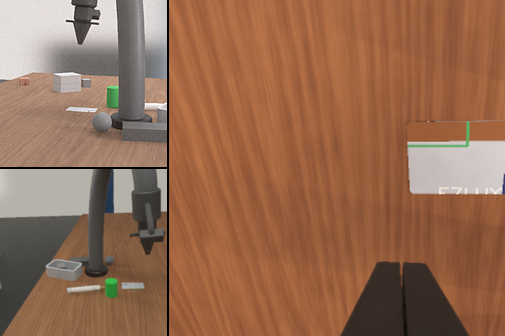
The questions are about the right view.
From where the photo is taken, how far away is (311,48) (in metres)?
0.25

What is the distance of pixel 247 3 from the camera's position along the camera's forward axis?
0.24 m

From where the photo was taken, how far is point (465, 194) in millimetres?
298

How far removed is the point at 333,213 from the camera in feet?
1.07

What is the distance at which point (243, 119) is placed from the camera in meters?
0.29

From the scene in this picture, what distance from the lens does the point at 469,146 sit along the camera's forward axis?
273mm

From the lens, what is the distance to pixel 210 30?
0.26m

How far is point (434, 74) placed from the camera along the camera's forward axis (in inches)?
9.84
